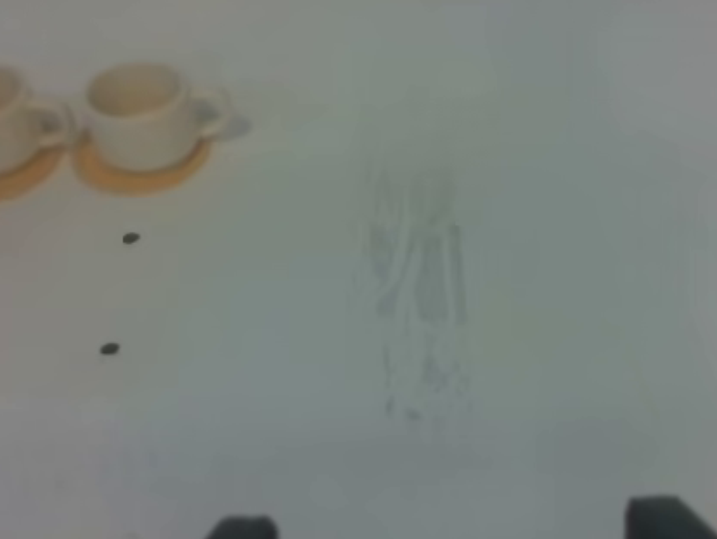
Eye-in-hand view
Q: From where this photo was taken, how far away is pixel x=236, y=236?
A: 446 mm
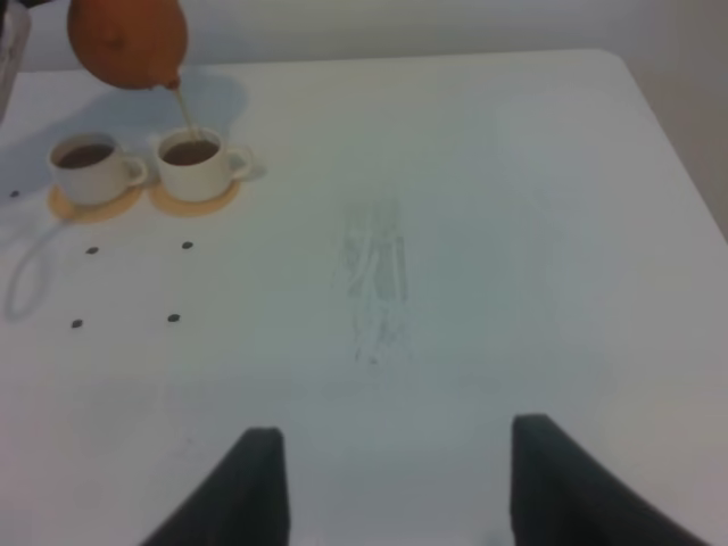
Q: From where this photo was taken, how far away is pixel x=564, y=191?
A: 469 mm
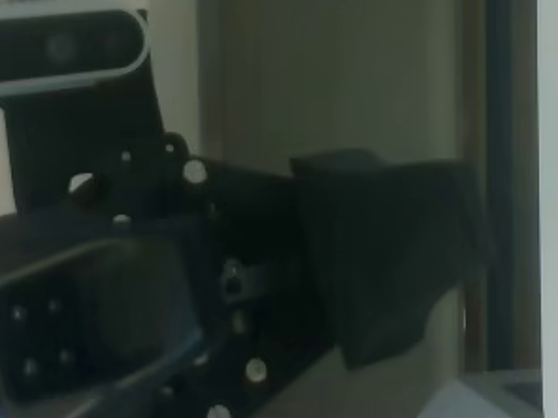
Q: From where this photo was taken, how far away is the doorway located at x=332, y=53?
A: 826 mm
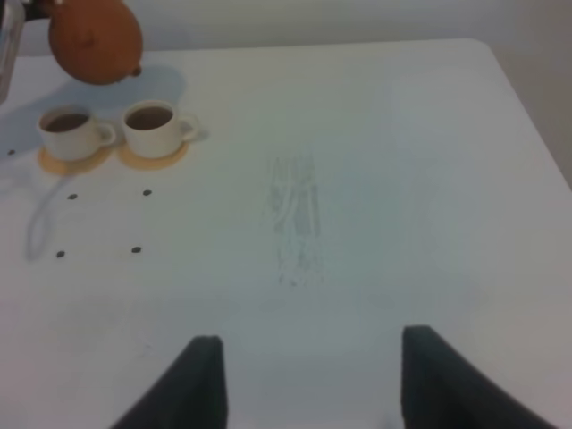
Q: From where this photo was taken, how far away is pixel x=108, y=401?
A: 113 mm
